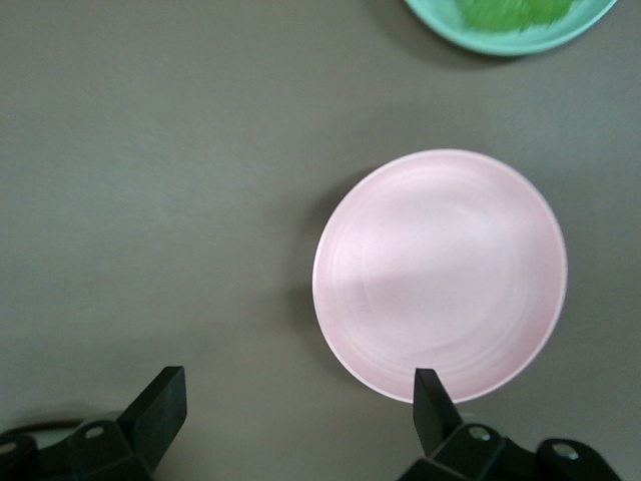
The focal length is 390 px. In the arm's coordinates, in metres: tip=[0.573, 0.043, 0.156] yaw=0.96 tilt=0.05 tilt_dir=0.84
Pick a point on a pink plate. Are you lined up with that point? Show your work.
Pink plate: pixel (442, 266)
Where the gripper would land: (302, 300)
Gap right in the picture ≈ 0.117 m
Gap up in the picture ≈ 0.028 m
Picture right, in the arm's axes = (cos(yaw), sin(yaw)) = (cos(0.96), sin(0.96)) = (0.574, 0.819)
Picture up, in the arm's axes = (-sin(yaw), cos(yaw)) = (-0.819, 0.574)
Move = gap right × picture right + gap up × picture up = 0.117 × (0.574, 0.819) + 0.028 × (-0.819, 0.574) = (0.044, 0.112) m
Goal = tip + move = (0.573, 0.043) + (0.044, 0.112) = (0.617, 0.155) m
Distance to move = √(0.044² + 0.112²) = 0.120 m
Lined up (within 0.02 m)? 0.120 ≥ 0.02, so no
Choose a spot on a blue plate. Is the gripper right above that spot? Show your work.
Blue plate: pixel (526, 40)
Where the gripper would land: (302, 300)
Gap right in the picture ≈ 0.179 m
Gap up in the picture ≈ 0.206 m
Picture right, in the arm's axes = (cos(yaw), sin(yaw)) = (cos(0.96), sin(0.96)) = (0.574, 0.819)
Picture up, in the arm's axes = (-sin(yaw), cos(yaw)) = (-0.819, 0.574)
Move = gap right × picture right + gap up × picture up = 0.179 × (0.574, 0.819) + 0.206 × (-0.819, 0.574) = (-0.066, 0.265) m
Goal = tip + move = (0.573, 0.043) + (-0.066, 0.265) = (0.507, 0.308) m
Distance to move = √((-0.066)² + 0.265²) = 0.273 m
Lined up (within 0.02 m)? 0.273 ≥ 0.02, so no
